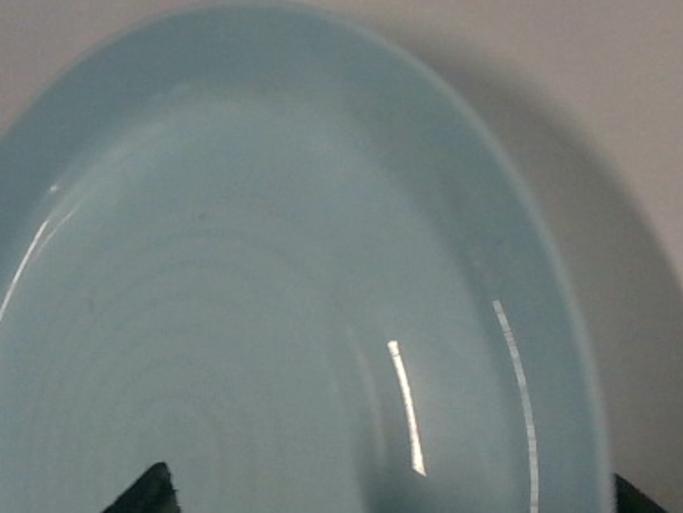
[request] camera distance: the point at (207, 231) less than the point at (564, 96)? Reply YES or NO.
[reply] NO.
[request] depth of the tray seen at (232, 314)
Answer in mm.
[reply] 149 millimetres.
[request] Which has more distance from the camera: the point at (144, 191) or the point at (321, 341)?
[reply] The point at (144, 191).
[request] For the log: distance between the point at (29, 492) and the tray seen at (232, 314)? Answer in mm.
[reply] 76 millimetres.
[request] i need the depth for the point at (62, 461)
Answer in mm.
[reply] 168 millimetres.
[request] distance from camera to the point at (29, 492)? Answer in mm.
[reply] 172 millimetres.
